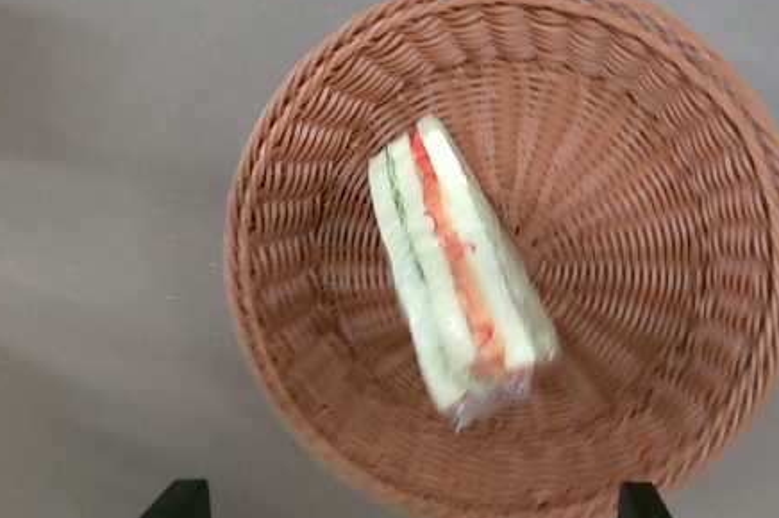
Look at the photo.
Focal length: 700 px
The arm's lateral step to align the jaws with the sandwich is 0.5 cm right.
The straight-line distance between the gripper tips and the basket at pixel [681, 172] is 26.6 cm.
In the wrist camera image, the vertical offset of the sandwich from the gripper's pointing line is 2.5 cm up.
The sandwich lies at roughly 30.7 cm from the camera.
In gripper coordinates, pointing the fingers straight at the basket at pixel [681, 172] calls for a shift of 12.7 cm right and 6.9 cm up.
